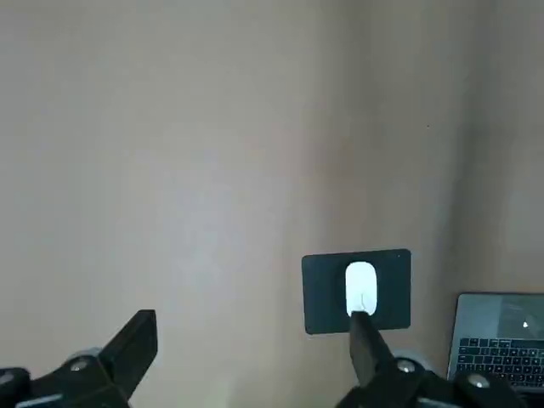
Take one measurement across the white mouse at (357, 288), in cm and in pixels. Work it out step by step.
Actual span ~ 5.7 cm
Opposite edges: (346, 289), (377, 288)
Apparent span = sqrt((377 - 346)**2 + (289 - 288)**2) = 31 px
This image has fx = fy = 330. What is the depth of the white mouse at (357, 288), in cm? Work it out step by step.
Depth = focal length * actual span / apparent span = 330 * 5.7 / 31 = 60.7 cm
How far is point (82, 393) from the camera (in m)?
0.080
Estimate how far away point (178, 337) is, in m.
0.652
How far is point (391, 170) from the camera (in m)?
0.599
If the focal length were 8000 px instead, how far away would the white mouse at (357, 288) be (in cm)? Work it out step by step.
Depth = focal length * actual span / apparent span = 8000 * 5.7 / 31 = 1471.0 cm
